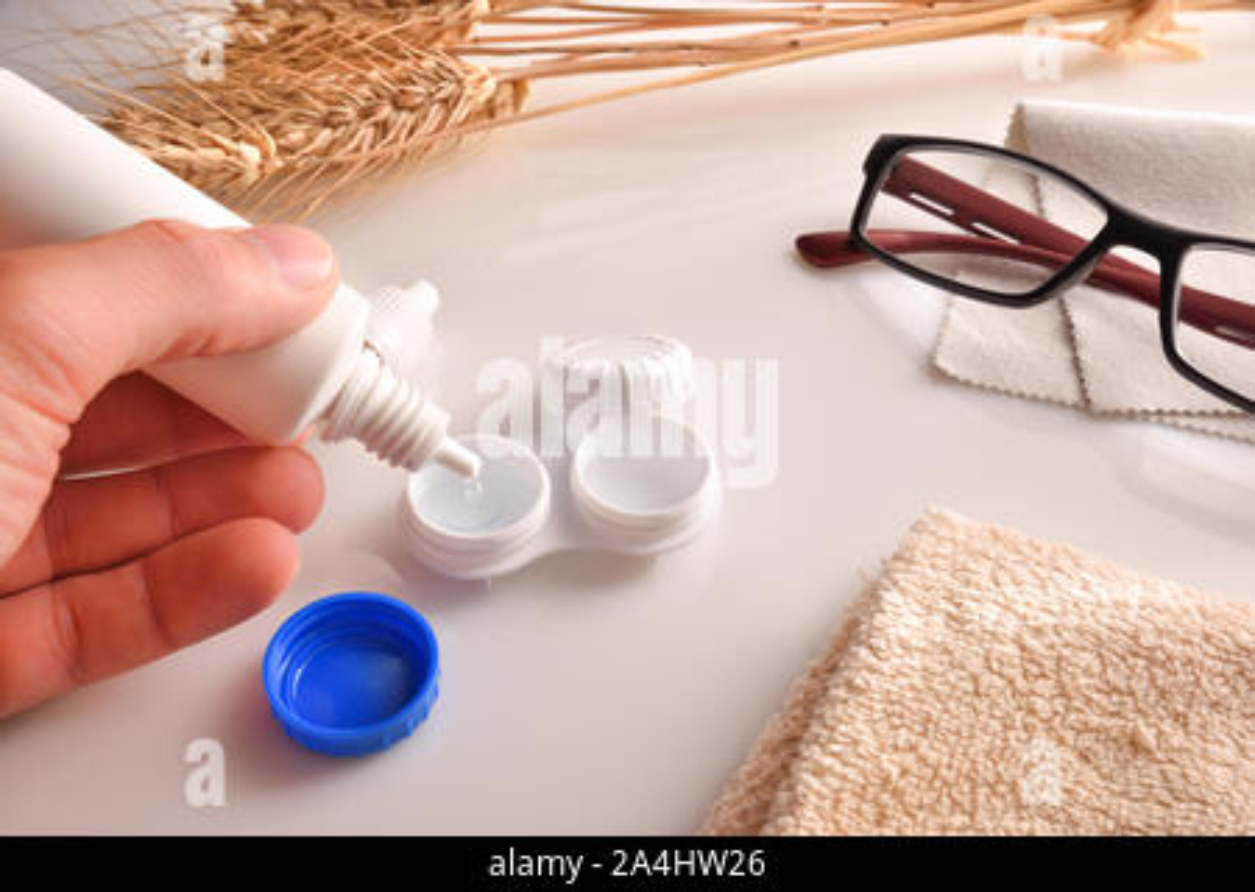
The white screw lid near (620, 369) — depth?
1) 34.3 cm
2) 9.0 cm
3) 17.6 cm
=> 1) 34.3 cm
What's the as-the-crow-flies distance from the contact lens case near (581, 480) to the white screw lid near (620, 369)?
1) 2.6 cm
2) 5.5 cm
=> 1) 2.6 cm
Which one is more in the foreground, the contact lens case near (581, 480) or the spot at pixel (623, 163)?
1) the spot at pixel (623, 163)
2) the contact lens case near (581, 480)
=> 2) the contact lens case near (581, 480)
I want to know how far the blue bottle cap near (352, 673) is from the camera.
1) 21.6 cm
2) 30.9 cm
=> 2) 30.9 cm
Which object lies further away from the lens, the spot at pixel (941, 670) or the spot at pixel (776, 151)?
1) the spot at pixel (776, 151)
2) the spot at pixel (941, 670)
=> 1) the spot at pixel (776, 151)
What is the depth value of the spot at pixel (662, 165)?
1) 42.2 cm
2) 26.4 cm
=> 1) 42.2 cm
